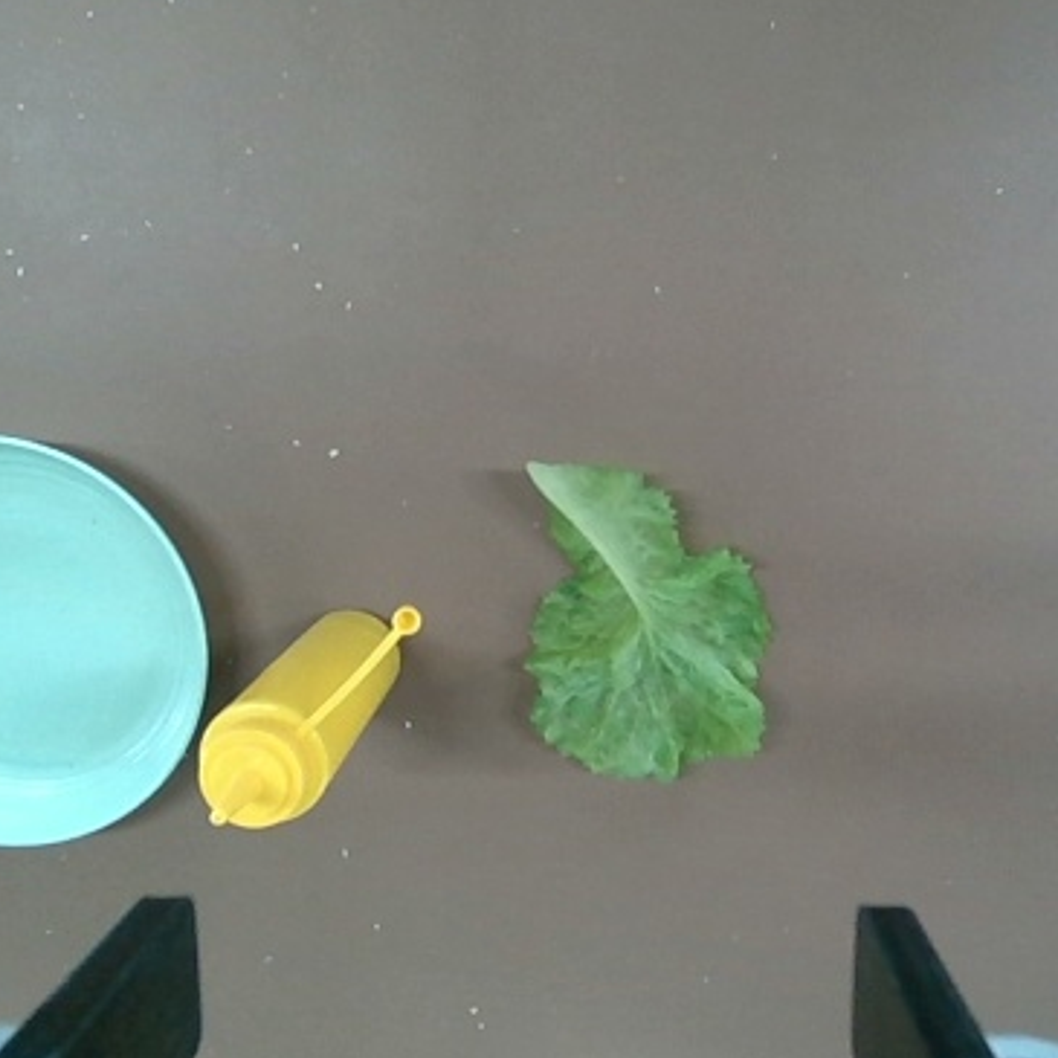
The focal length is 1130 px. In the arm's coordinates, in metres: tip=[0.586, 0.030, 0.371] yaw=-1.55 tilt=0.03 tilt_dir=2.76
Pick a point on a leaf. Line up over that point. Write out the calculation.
Leaf: pixel (650, 636)
Spot straight below the gripper: (588, 546)
Offset right in the image ≈ 0.027 m
Offset up in the image ≈ -0.046 m
Image right, in the arm's axes = (cos(yaw), sin(yaw)) = (cos(-1.55), sin(-1.55)) = (0.021, -1.000)
Image up, in the arm's axes = (-sin(yaw), cos(yaw)) = (1.000, 0.021)
Move = offset right · image right + offset up · image up = 0.027 · (0.021, -1.000) + (-0.046) · (1.000, 0.021) = (-0.045, -0.028) m
New position = tip + move = (0.586, 0.030) + (-0.045, -0.028) = (0.541, 0.002) m
Distance to move = √((-0.045)² + (-0.028)²) = 0.053 m
Lined up already (within 0.02 m)? 0.053 ≥ 0.02, so no
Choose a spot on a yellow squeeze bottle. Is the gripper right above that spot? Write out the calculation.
Yellow squeeze bottle: pixel (271, 752)
Spot straight below the gripper: (588, 546)
Offset right in the image ≈ -0.110 m
Offset up in the image ≈ -0.052 m
Image right, in the arm's axes = (cos(yaw), sin(yaw)) = (cos(-1.55), sin(-1.55)) = (0.021, -1.000)
Image up, in the arm's axes = (-sin(yaw), cos(yaw)) = (1.000, 0.021)
Move = offset right · image right + offset up · image up = -0.110 · (0.021, -1.000) + (-0.052) · (1.000, 0.021) = (-0.054, 0.109) m
New position = tip + move = (0.586, 0.030) + (-0.054, 0.109) = (0.532, 0.139) m
Distance to move = √((-0.054)² + 0.109²) = 0.122 m
Lined up (within 0.02 m)? 0.122 ≥ 0.02, so no
